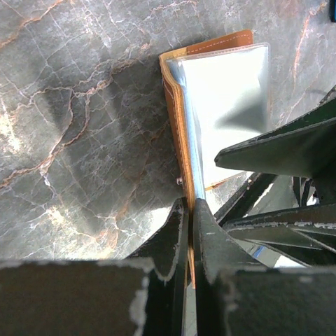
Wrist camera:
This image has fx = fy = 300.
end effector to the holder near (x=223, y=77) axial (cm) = 9.1
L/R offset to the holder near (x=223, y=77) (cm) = right 2.0
